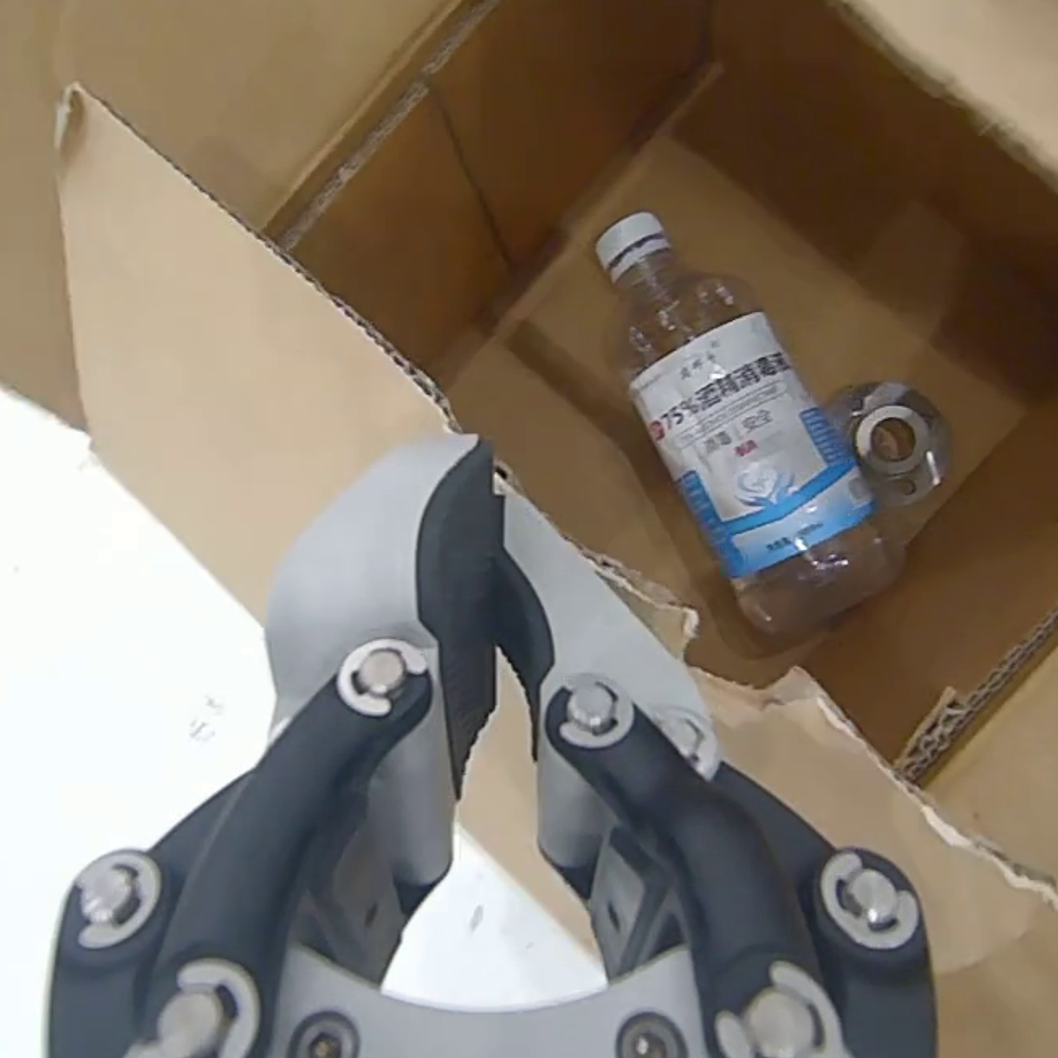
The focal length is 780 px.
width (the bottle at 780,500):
5.9 cm
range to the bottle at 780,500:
28.7 cm
